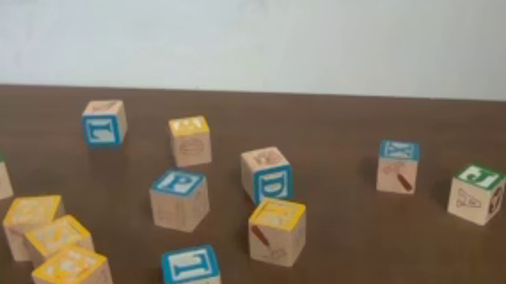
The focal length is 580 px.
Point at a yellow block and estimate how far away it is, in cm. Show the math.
Location: (279, 213)
Opposite edges: (256, 210), (300, 218)
Size in pixels = √((300 − 256)² + (218 − 210)²) = 45 px
Actual size ≈ 2.9 cm
Distance from the camera = focal length × actual size / size in pixels = 580 × 2.9 / 45 = 37.4 cm
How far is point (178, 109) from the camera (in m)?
0.594
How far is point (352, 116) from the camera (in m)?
0.584
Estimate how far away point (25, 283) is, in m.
0.360
